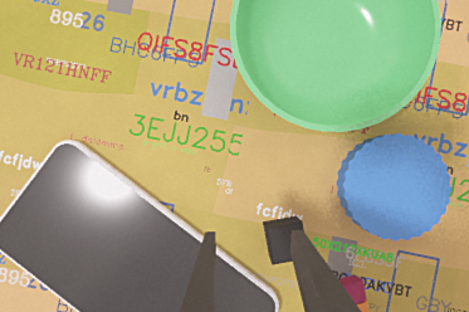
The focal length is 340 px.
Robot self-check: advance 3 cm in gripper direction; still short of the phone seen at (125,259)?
Yes

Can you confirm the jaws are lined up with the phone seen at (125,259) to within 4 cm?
No

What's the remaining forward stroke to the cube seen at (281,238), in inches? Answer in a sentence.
In the gripper's forward direction, the gap from the tips to the cube seen at (281,238) measures 2.2 in.

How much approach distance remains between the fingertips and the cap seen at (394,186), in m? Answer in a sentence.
Depth-wise, along the approach, the cap seen at (394,186) lies in front of the fingers by 0.070 m.

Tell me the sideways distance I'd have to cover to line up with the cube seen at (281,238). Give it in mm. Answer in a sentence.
Measured left/right from the fingertips, the cube seen at (281,238) sits 21 mm right.

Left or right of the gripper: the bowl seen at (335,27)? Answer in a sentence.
To line up with the bowl seen at (335,27), the gripper must shift right.

